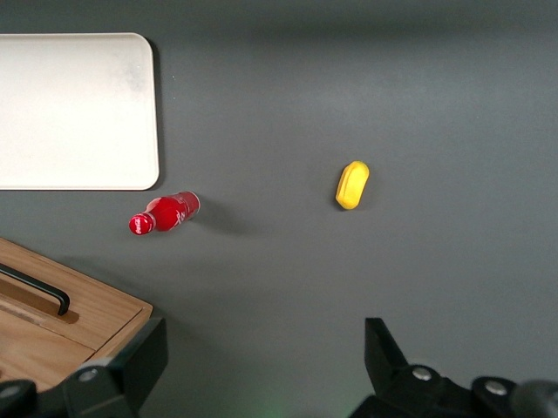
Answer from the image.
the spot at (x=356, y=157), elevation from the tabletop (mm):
0
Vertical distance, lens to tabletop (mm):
602
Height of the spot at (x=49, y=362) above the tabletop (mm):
174
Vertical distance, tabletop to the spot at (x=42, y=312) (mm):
127
